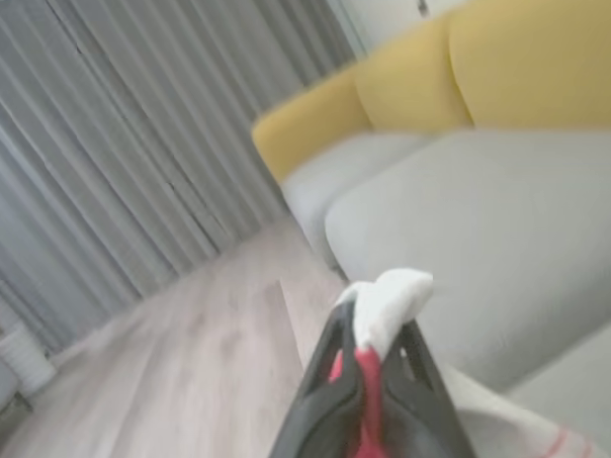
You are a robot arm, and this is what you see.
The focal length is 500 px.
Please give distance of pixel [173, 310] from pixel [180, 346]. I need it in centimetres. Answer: 63.6
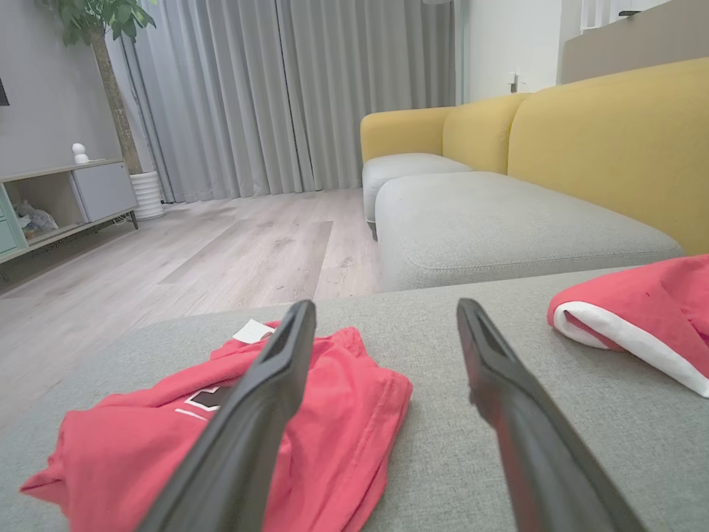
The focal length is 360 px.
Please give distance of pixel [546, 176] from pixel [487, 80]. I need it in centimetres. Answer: 161.4
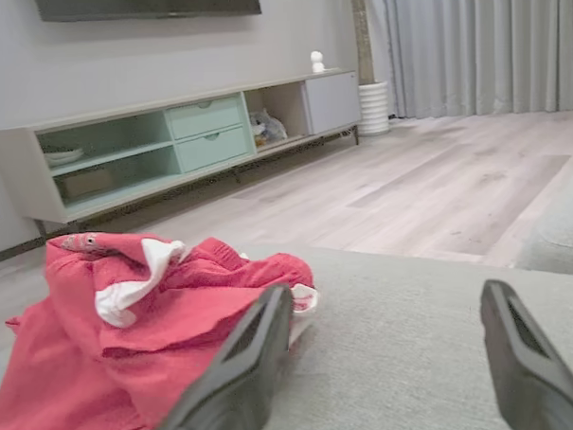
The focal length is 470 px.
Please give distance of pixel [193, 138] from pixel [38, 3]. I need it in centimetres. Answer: 74.1
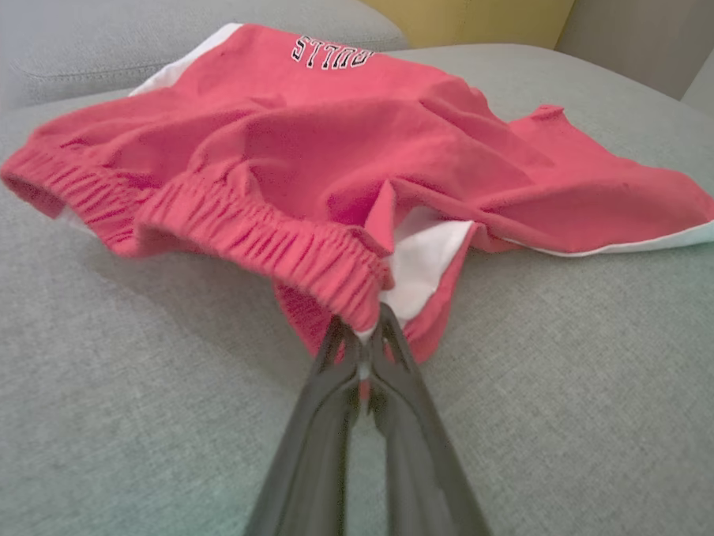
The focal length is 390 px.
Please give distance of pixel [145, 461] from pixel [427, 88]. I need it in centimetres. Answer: 20.4
